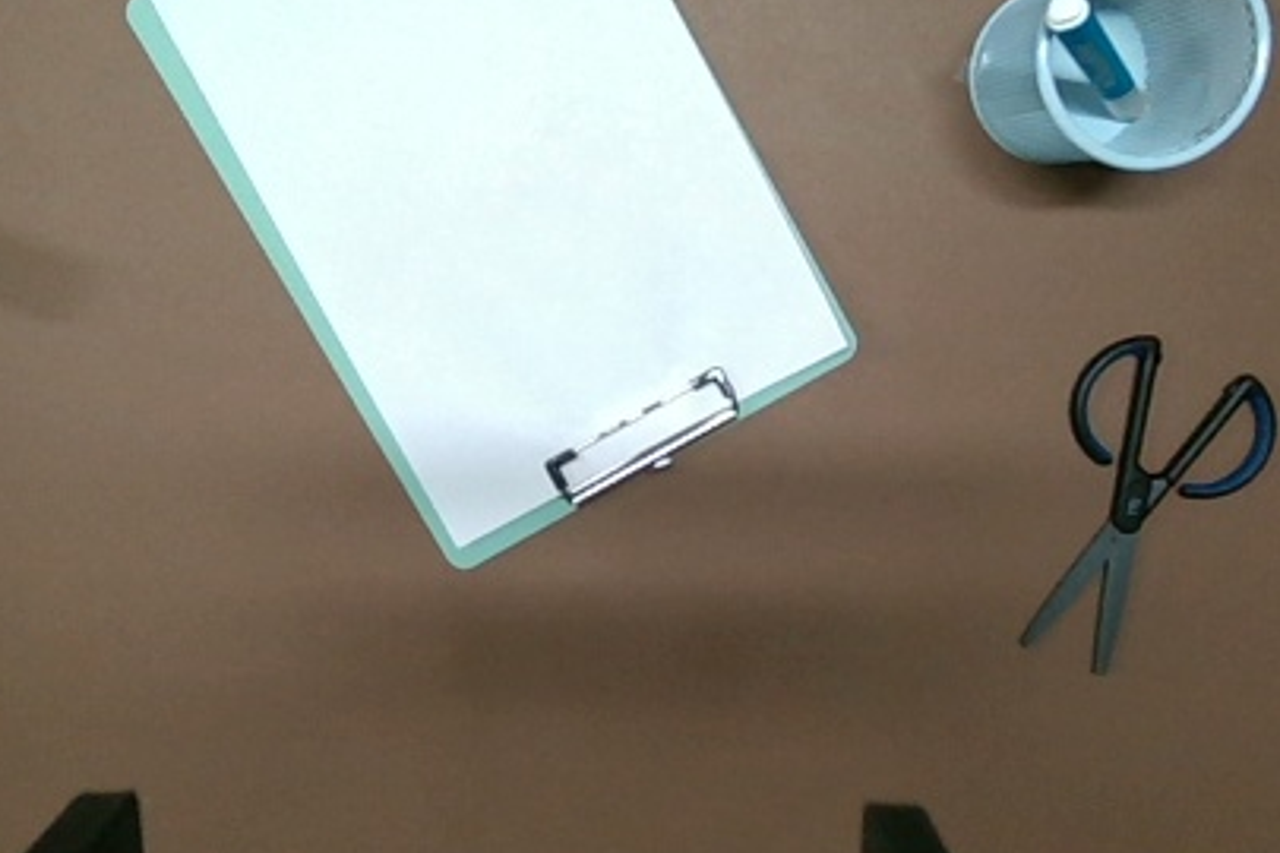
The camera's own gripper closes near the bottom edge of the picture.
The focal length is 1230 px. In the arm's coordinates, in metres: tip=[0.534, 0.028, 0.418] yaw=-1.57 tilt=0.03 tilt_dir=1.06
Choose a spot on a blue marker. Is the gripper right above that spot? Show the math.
Blue marker: pixel (1072, 20)
Going straight down, the gripper lands at: (584, 424)
Offset right in the image ≈ 0.184 m
Offset up in the image ≈ 0.164 m
Image right, in the arm's axes = (cos(yaw), sin(yaw)) = (cos(-1.57), sin(-1.57)) = (0.001, -1.000)
Image up, in the arm's axes = (-sin(yaw), cos(yaw)) = (1.000, 0.001)
Move = offset right * image right + offset up * image up = 0.184 * (0.001, -1.000) + 0.164 * (1.000, 0.001) = (0.164, -0.184) m
Goal = tip + move = (0.534, 0.028) + (0.164, -0.184) = (0.698, -0.156) m
Distance to move = sqrt(0.164^2 + (-0.184)^2) = 0.246 m
Lined up (within 0.02 m)? 0.246 >= 0.02, so no
